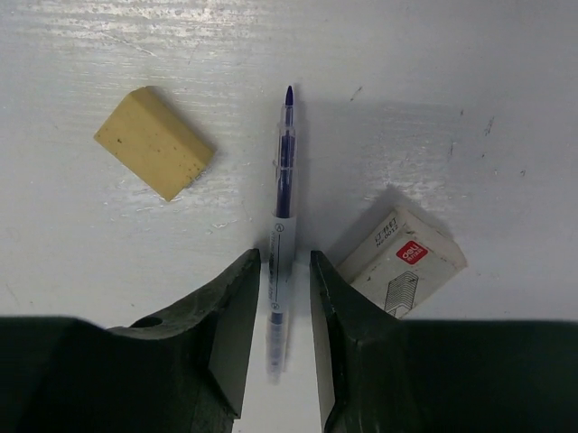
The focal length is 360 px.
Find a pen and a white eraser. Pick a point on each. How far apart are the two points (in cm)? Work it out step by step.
Pen: pixel (282, 239), depth ≈ 13.9 cm
White eraser: pixel (406, 259), depth ≈ 12.7 cm
Gap in the image plane ≈ 4.6 cm
Depth gap = 13.9 − 12.7 = 1.2 cm
Straight-line distance = √(gap in the image plane² + depth gap²) = √(4.6² + 1.2²) = 4.8 cm
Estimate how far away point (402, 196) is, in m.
0.13
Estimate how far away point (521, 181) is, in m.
0.13
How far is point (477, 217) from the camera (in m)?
0.13
